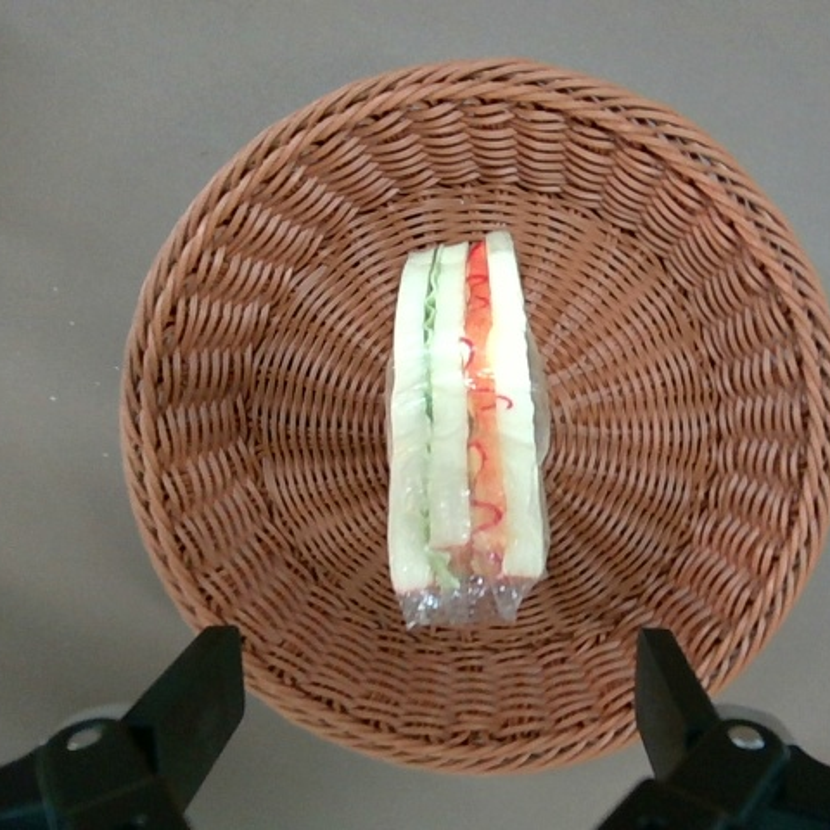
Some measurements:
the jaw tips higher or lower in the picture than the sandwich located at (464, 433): Lower.
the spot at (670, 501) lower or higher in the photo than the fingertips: Higher.
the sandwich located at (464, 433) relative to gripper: Right 0.3 centimetres; up 4.0 centimetres; forward 6.3 centimetres.
